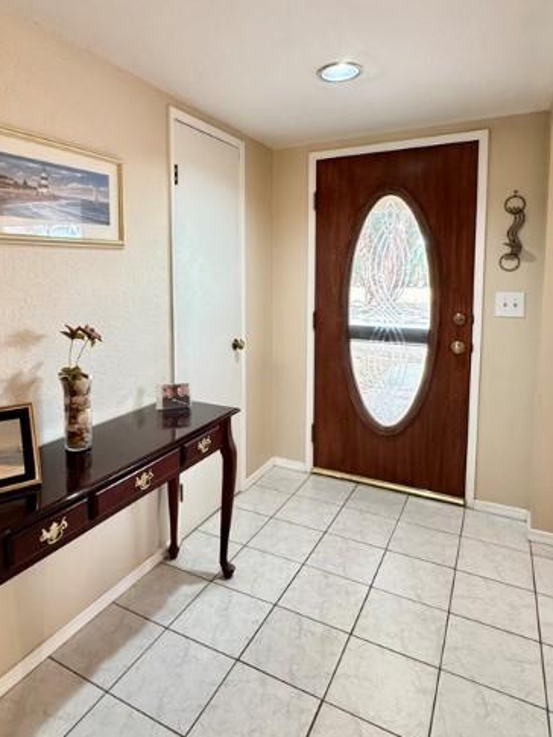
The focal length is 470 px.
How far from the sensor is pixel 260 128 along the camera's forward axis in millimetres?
2597

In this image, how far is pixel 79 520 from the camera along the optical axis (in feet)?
4.61

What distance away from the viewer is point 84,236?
5.58ft

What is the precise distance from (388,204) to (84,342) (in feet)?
6.51

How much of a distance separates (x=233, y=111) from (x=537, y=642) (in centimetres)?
267

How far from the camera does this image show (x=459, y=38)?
163 cm

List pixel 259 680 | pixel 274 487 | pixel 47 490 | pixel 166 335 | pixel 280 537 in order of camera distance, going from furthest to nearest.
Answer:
pixel 274 487
pixel 280 537
pixel 166 335
pixel 259 680
pixel 47 490

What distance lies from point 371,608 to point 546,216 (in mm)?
2077

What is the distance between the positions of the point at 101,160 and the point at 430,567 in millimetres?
2360

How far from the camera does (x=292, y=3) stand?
135 centimetres

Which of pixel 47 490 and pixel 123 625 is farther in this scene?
pixel 123 625

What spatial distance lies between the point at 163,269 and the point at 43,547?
1278 mm

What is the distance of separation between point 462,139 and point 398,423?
171cm

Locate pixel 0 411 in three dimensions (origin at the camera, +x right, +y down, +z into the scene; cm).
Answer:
(-82, 12, 135)

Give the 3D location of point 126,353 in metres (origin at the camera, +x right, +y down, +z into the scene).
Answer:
(-0.65, -0.08, 1.99)

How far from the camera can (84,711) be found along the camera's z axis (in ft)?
5.30

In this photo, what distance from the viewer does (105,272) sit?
183cm

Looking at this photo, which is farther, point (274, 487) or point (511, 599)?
point (274, 487)

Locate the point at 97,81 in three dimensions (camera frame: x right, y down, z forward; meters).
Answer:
(-0.71, -1.14, 1.67)

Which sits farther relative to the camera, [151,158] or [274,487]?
[274,487]

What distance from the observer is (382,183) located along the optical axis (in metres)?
2.80

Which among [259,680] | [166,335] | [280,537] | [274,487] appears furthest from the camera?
[274,487]

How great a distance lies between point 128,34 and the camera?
1501mm
